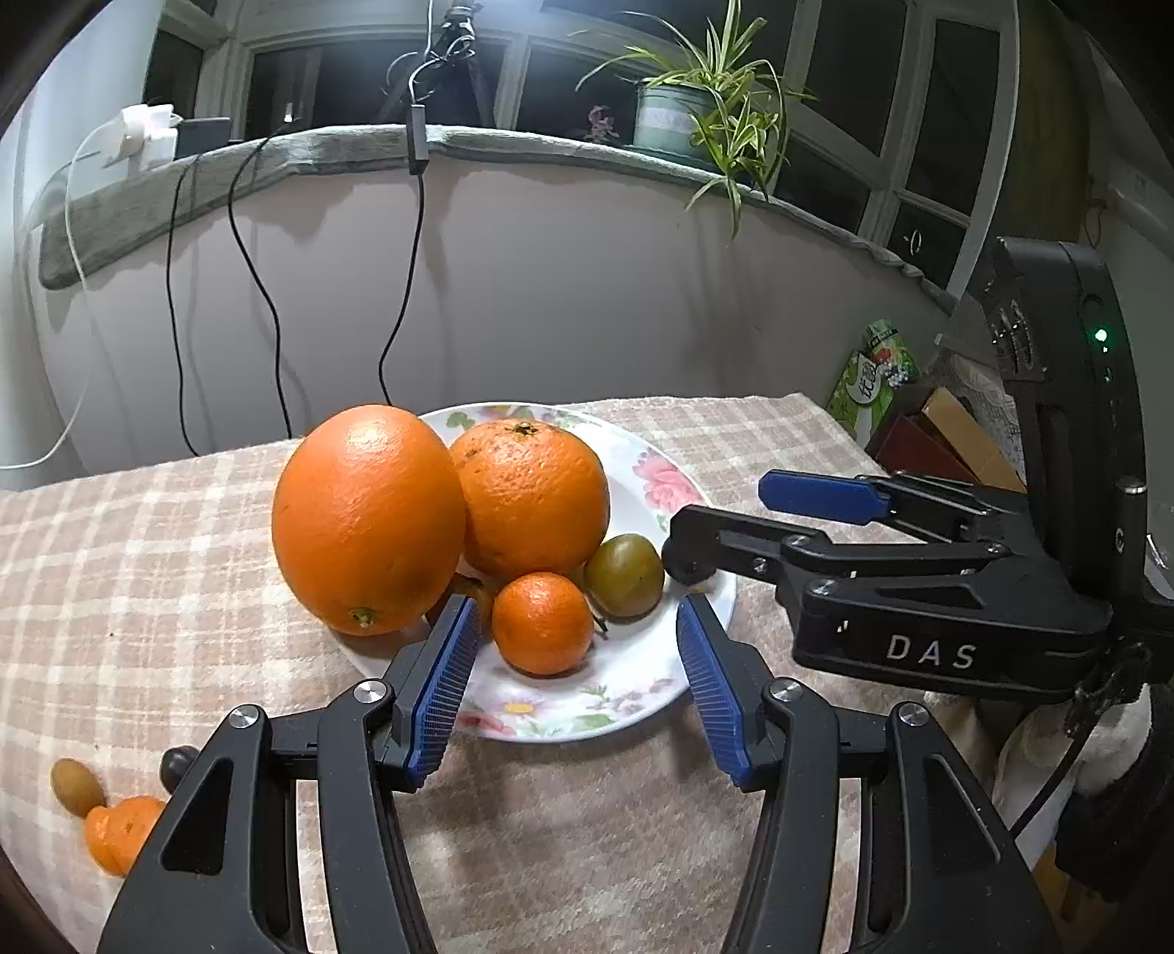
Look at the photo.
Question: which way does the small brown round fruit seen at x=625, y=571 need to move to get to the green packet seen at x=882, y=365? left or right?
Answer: right

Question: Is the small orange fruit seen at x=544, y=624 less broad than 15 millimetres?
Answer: No.

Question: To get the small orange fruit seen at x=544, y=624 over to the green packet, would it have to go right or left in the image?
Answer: right

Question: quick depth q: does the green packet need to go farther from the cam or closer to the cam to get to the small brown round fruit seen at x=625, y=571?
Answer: closer

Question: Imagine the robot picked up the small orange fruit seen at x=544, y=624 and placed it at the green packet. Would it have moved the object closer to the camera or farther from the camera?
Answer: farther

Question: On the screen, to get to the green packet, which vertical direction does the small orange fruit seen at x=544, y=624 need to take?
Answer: up

